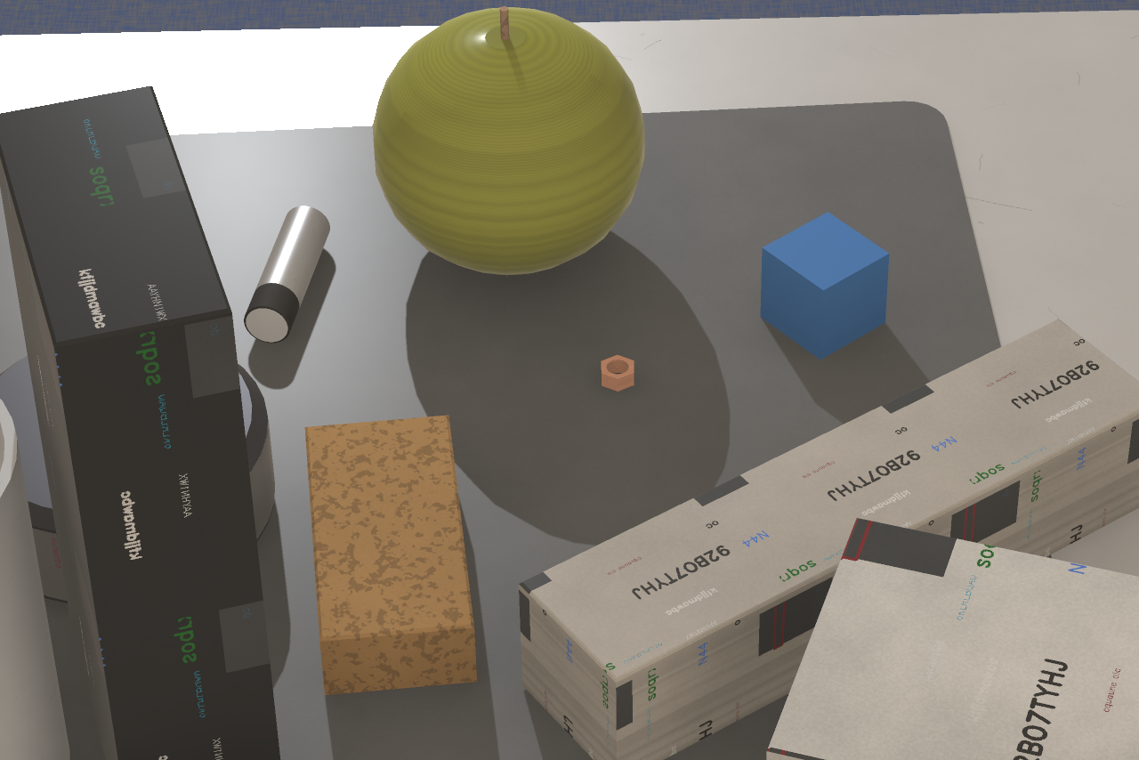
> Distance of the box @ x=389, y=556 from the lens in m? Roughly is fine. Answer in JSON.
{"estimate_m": 0.88}
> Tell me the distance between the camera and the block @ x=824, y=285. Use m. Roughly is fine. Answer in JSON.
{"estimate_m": 0.96}
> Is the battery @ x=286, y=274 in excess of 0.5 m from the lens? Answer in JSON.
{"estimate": true}
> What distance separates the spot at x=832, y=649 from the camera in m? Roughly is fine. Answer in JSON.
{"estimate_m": 0.80}
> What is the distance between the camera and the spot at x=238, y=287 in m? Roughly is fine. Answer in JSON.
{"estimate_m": 1.01}
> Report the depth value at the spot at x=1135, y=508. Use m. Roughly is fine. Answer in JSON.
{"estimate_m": 0.92}
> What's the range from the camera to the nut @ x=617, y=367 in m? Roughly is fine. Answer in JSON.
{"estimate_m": 0.97}
